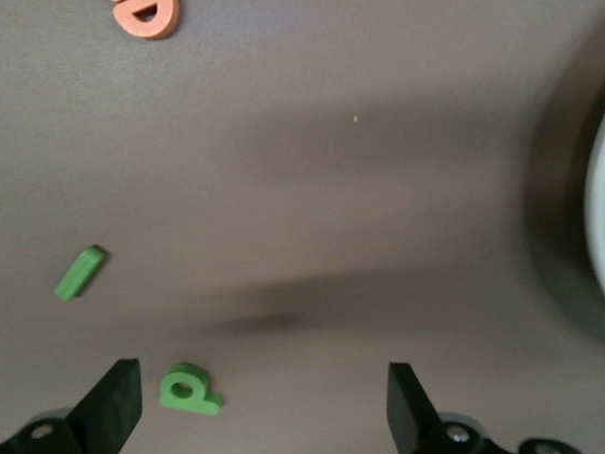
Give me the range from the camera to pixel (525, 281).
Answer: Approximately 0.205 meters
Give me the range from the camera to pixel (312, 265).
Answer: Approximately 0.205 meters
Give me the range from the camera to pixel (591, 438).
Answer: Approximately 0.235 meters
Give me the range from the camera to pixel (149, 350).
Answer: Approximately 0.222 meters
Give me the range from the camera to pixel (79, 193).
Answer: Approximately 0.195 meters
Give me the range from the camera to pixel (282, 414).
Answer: Approximately 0.234 meters
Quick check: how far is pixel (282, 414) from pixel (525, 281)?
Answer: Approximately 0.145 meters
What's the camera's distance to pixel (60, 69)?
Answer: Approximately 0.178 meters
